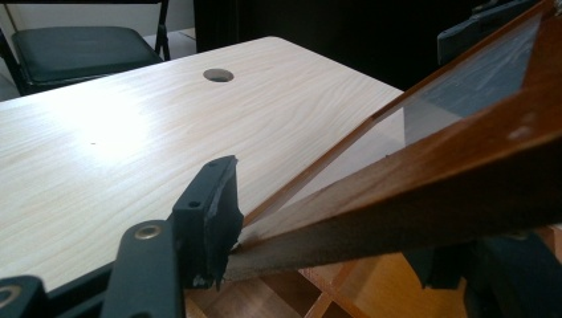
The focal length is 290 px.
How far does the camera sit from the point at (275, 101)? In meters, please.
0.441 meters

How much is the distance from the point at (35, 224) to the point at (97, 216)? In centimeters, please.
4.4 centimeters

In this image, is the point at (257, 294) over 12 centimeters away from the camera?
yes

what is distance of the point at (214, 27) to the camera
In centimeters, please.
144.7 centimeters

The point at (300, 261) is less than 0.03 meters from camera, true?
no

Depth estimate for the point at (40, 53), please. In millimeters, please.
890 millimeters

